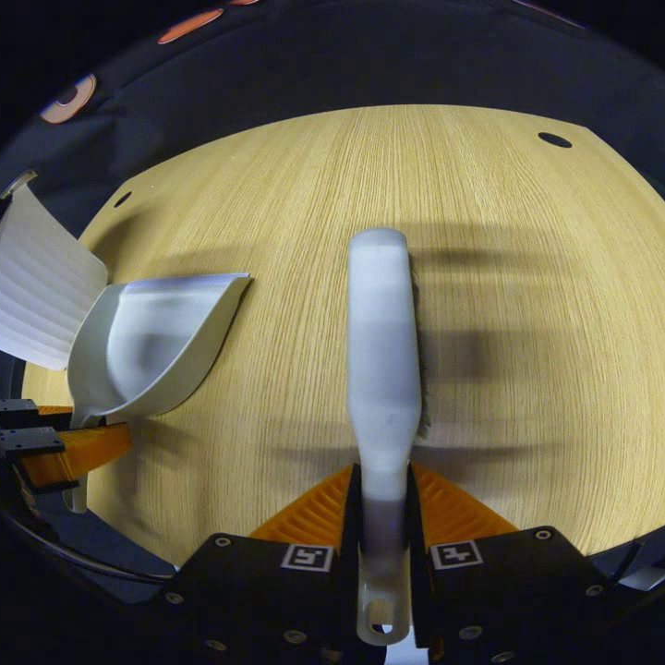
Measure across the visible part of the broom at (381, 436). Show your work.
Physical span ≈ 2.5 cm
Edge pixels: (354, 437), (414, 436)
Apparent span = √((414 - 354)² + (437 - 436)²) = 60 px
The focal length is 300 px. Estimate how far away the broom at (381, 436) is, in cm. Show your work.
Depth = focal length · physical span / apparent span = 300 · 2.5 / 60 = 12.5 cm
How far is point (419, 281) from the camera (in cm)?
19.5
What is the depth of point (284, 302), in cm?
20.2
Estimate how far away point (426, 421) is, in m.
0.161
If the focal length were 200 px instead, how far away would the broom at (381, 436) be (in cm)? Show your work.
Depth = focal length · physical span / apparent span = 200 · 2.5 / 60 = 8.3 cm
